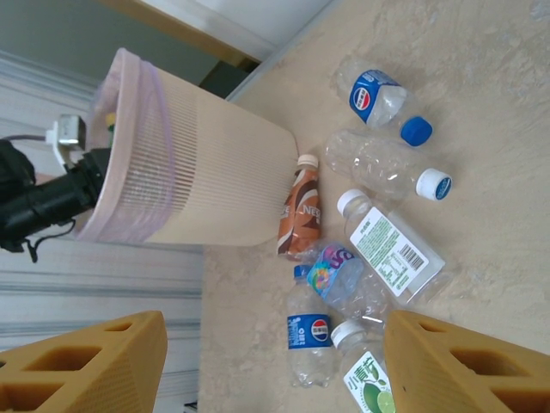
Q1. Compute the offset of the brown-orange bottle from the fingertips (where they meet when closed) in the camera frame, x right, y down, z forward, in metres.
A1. (0.040, -0.018, 0.394)

